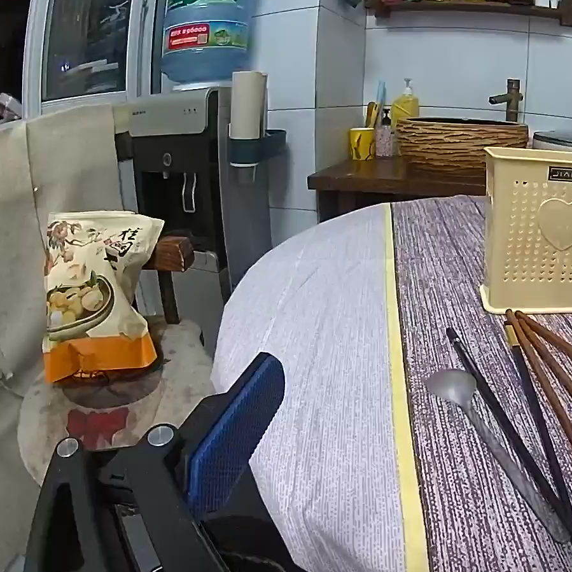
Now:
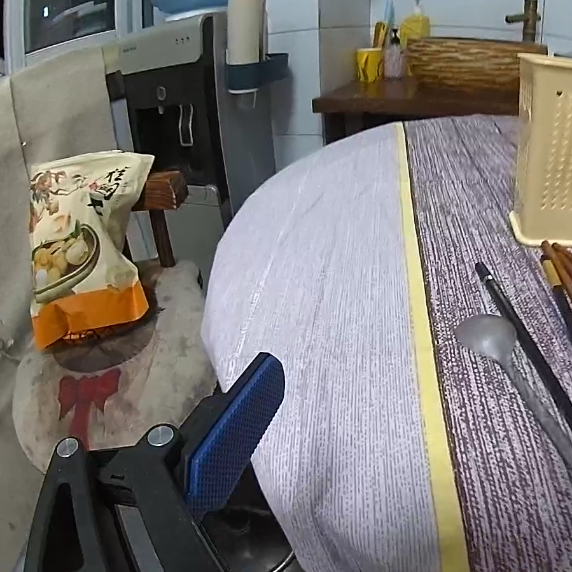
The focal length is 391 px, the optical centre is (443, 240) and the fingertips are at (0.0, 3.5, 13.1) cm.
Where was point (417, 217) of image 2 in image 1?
[398, 290]
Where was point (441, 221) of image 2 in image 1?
[419, 293]
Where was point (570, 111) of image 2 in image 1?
[525, 197]
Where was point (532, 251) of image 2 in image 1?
[497, 318]
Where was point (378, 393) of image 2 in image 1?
[361, 428]
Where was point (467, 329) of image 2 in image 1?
[435, 381]
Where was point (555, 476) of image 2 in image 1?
[503, 493]
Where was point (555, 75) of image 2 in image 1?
[512, 166]
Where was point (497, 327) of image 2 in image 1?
[461, 379]
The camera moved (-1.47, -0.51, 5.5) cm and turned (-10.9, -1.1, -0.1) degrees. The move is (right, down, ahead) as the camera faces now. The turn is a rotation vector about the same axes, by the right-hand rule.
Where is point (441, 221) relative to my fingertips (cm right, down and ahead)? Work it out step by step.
In image 1: (419, 293)
Lens distortion: small
Without the rotation = (419, 293) rotated by (10.9, 1.1, 0.1) degrees = (427, 218)
Disparity in x = 427 - 441 = -14 px
Pixels from centre = 427 - 443 = -16 px
Depth = (focal length × move right - pixels from centre × move ahead) / disparity = (391 × (-1.47) - (-16) × 5.5) / (-14) = (-574.77 - (-88)) / (-14) = -486.77 / (-14) = 34.8 cm
Right of the camera = (x - centre x) × depth / focal length = (441 - 443) × 34.8 / 391 = -0.2 cm
Down from the camera = (y - centre y) × depth / focal length = (221 - 240) × 34.8 / 391 = -1.7 cm
From the fingertips = (right, down, depth) - fingertips = (-0.2, -1.7, 34.8) - (0.0, 3.5, 13.1) = (-0.2, -5.2, 21.7) cm
Between the fingers? no
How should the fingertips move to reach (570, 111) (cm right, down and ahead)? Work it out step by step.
In image 1: (525, 197)
Lens distortion: too large to triangulate
Depth ≈ 26.4 cm
Right of the camera ≈ 9.3 cm
Down from the camera ≈ -9.5 cm
From the fingertips = (right, down, depth) - fingertips = (9.3, -9.5, 26.4) - (0.0, 3.5, 13.1) = (9.3, -13.0, 13.3) cm
Between the fingers? no
